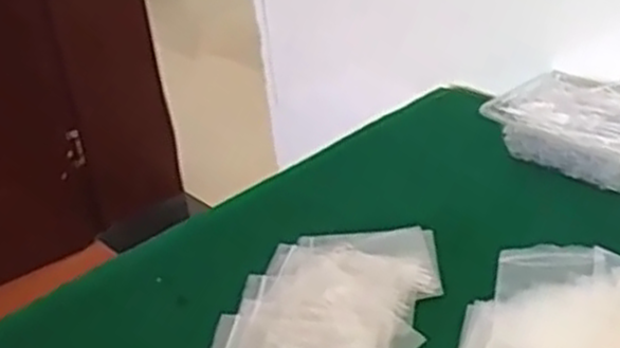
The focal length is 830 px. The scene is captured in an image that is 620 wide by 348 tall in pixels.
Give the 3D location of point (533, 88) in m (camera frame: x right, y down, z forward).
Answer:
(0.229, -0.088, 0.845)

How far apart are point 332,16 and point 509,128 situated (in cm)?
39.1

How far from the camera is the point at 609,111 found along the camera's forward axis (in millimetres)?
779

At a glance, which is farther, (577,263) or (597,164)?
(597,164)

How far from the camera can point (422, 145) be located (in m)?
0.868

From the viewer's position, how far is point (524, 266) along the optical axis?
64.4 cm

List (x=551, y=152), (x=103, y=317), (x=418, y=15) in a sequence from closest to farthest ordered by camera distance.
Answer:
1. (x=103, y=317)
2. (x=551, y=152)
3. (x=418, y=15)

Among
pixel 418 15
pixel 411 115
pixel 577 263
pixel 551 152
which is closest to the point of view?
pixel 577 263

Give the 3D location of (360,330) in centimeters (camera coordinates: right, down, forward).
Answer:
(3.6, 11.3, 60.3)

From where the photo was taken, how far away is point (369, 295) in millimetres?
636

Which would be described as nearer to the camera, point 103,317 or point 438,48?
point 103,317

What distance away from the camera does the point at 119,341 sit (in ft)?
2.307

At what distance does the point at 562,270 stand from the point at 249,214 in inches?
11.64

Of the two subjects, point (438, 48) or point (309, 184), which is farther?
point (438, 48)

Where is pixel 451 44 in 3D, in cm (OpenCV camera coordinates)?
(17.7, -16.2, 103.9)

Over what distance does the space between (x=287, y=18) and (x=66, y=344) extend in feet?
2.034

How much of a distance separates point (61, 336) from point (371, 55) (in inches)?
23.74

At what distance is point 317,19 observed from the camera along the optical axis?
1138 mm

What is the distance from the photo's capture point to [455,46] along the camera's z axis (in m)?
1.038

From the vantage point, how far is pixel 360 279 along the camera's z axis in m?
0.653

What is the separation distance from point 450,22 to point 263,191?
36.3 centimetres

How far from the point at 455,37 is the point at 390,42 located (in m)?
0.101

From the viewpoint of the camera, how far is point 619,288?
600mm
